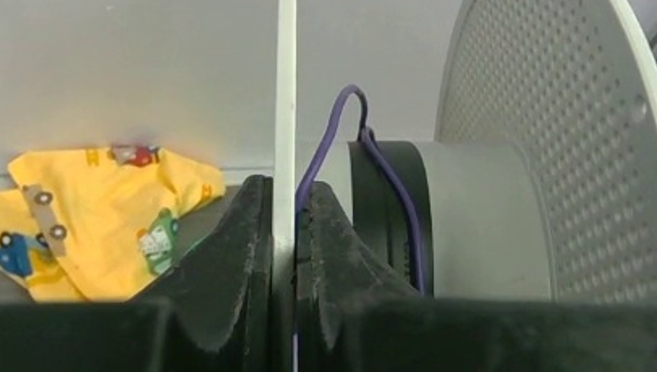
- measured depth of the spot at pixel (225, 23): 70.0 centimetres
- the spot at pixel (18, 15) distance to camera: 61.8 centimetres
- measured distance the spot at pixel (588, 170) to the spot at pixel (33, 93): 66.1 centimetres
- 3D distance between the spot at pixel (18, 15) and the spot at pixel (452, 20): 46.7 centimetres
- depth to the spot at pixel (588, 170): 14.7 centimetres
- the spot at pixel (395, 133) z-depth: 94.1 centimetres
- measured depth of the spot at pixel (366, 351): 3.4 centimetres
